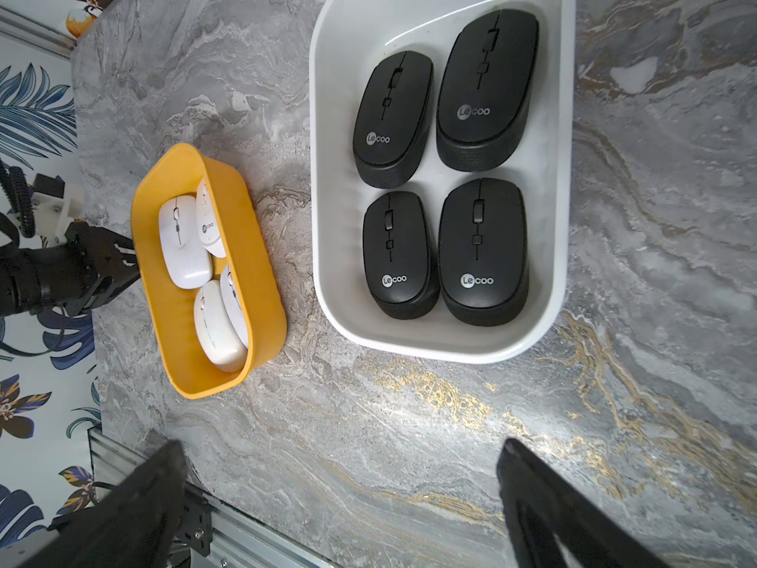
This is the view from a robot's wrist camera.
The along-axis distance from the fingertips to the black mouse seen at (484, 95) works out to 173 mm.
Aiming the tool tip at the white box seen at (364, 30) without moving forward requires 13 mm to the right and 140 mm up.
Aligning the TCP with the black mouse seen at (484, 95) requires a shift to the right.
